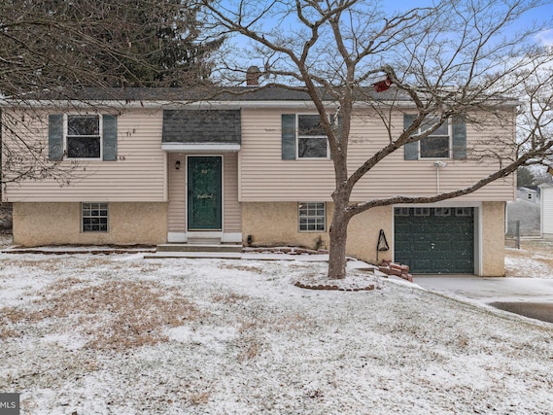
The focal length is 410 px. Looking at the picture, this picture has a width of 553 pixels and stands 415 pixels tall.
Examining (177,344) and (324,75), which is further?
(324,75)

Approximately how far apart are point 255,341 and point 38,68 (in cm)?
358

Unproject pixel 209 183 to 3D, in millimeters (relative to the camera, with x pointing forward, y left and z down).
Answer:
(11670, 1931, -698)

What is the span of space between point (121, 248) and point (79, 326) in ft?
22.4

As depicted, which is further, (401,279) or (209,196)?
(209,196)

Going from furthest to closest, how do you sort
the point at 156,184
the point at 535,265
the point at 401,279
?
the point at 535,265
the point at 156,184
the point at 401,279

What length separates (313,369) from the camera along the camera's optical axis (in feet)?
12.1

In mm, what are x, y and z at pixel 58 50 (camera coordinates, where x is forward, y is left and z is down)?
(4278, 2322, -1679)

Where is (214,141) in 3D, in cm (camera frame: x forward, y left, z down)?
(1093, 168, -178)

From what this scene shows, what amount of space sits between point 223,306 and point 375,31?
199 inches

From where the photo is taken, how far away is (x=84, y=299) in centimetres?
565

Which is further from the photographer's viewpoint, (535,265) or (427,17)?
(535,265)

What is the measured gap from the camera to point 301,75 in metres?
6.96

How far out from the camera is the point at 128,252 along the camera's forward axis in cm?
1062

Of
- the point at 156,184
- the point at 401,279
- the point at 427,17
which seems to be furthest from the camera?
the point at 156,184

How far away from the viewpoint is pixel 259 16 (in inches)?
247

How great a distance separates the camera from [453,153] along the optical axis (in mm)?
11605

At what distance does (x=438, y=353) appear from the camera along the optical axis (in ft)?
13.8

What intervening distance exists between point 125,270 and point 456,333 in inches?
234

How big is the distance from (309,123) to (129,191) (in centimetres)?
533

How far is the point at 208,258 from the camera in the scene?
9.75 meters

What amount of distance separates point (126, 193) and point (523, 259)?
13415 mm

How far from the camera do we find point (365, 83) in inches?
276
